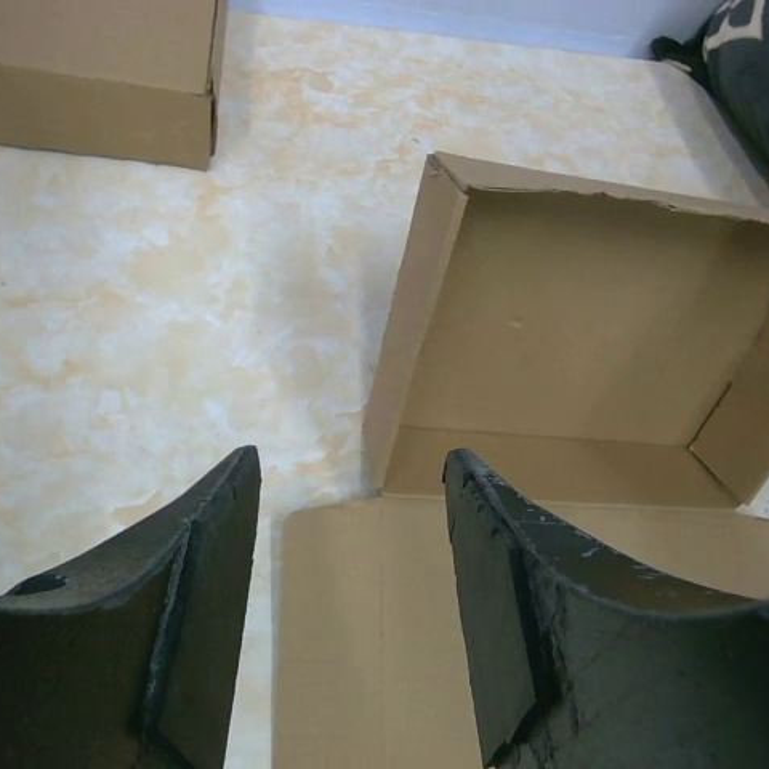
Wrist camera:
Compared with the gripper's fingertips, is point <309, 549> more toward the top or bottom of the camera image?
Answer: bottom
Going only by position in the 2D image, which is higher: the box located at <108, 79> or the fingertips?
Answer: the box located at <108, 79>
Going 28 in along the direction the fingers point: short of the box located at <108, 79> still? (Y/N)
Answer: N
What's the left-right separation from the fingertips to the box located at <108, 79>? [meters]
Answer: left 0.171 m
